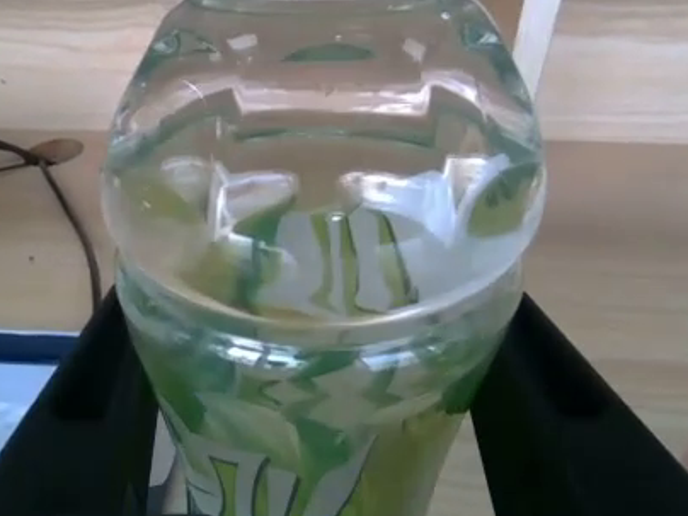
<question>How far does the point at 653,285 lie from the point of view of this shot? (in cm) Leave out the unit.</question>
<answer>32.1</answer>
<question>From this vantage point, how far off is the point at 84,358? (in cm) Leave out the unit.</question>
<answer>8.7</answer>
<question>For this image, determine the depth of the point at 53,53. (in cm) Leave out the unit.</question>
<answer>42.1</answer>
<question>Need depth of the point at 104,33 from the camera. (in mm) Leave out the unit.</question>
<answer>408</answer>
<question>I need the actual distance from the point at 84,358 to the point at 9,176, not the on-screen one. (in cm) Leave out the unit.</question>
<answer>39.0</answer>
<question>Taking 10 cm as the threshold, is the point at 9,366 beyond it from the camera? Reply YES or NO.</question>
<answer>YES</answer>
